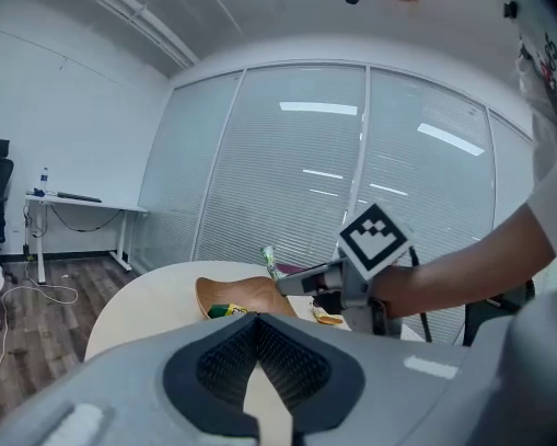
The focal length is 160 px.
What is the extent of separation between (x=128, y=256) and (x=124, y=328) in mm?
2103

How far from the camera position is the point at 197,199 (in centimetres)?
130.0

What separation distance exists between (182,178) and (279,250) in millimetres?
1129

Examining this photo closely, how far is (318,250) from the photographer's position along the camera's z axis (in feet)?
3.399

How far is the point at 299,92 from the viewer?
1143 millimetres

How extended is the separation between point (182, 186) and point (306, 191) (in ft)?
3.662

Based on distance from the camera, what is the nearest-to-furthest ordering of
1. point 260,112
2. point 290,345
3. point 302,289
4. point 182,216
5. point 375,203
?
point 290,345
point 375,203
point 302,289
point 260,112
point 182,216

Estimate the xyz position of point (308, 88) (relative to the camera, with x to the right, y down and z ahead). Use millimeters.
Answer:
(261, -1063, 1127)

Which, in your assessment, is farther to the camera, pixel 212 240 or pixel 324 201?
pixel 212 240

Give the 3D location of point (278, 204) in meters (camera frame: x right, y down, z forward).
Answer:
(0.001, -0.127, 1.124)

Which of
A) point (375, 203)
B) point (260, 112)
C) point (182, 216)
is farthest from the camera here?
point (182, 216)

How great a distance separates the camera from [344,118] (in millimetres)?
1046

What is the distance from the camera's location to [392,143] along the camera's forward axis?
95.2 centimetres

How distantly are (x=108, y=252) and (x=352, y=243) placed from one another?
248.5cm

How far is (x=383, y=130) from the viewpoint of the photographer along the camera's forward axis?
0.969m

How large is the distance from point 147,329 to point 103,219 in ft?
6.399

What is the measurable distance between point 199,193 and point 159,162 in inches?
31.00

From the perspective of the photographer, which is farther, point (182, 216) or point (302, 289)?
point (182, 216)

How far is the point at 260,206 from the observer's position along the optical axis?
115.4 centimetres

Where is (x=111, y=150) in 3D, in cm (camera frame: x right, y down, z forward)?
(-176.6, -83.6, 118.5)

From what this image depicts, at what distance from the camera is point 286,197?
3.657 feet

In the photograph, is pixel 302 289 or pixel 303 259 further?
pixel 303 259

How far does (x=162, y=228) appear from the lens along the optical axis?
4.590 feet
